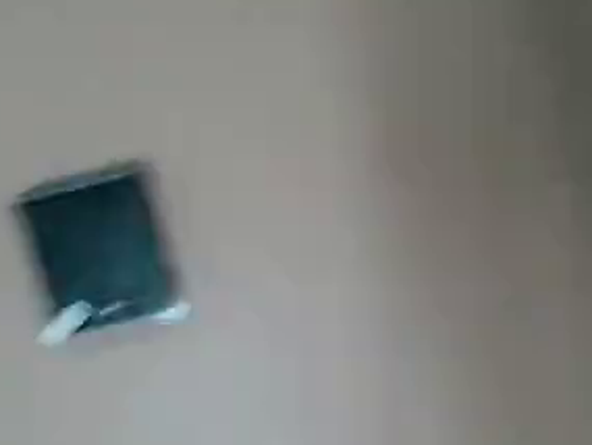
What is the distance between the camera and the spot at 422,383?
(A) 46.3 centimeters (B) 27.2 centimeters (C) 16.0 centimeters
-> (A)
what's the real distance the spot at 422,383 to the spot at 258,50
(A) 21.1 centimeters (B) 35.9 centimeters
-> (A)
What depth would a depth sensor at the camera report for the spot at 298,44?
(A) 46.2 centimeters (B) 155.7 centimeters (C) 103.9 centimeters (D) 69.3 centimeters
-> (A)
